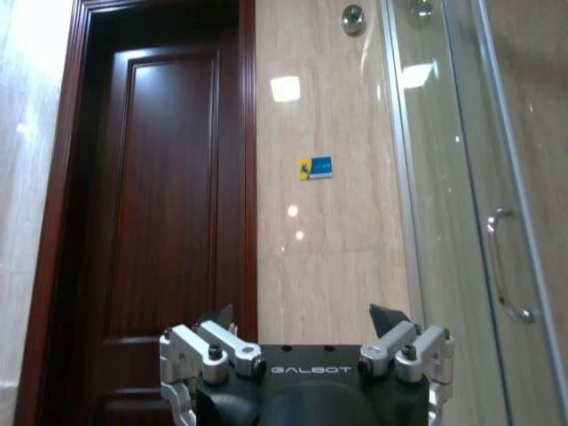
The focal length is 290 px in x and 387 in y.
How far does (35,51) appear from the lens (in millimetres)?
1247

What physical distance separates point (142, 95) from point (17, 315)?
78.7 cm

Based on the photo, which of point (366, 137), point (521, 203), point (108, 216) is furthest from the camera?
point (108, 216)

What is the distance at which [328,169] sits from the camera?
3.407 ft

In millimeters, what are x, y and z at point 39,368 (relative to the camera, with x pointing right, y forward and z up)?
(-845, 985, -387)

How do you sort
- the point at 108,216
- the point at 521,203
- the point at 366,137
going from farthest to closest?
the point at 108,216 > the point at 366,137 > the point at 521,203

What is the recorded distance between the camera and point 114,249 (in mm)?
1159

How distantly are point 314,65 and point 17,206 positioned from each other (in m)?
1.228

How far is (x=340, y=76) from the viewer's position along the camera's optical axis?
3.613ft

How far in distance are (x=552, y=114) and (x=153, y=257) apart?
3.912 ft

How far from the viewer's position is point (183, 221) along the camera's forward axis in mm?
1153

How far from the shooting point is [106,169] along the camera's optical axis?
1.231m

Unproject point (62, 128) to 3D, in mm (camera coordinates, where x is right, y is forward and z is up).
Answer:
(-893, 1146, 266)

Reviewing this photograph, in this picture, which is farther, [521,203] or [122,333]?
[122,333]

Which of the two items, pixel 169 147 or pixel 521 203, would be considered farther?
pixel 169 147

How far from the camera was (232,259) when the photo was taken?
109.8 cm

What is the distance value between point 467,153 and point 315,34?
768mm

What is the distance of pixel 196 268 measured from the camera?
110.8cm

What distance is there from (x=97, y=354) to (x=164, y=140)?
67.8 centimetres

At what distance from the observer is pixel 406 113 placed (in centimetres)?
100.9

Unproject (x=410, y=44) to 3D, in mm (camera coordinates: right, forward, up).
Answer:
(444, 1040, 466)

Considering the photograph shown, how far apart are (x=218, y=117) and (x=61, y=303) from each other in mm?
795

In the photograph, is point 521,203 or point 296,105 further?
point 296,105
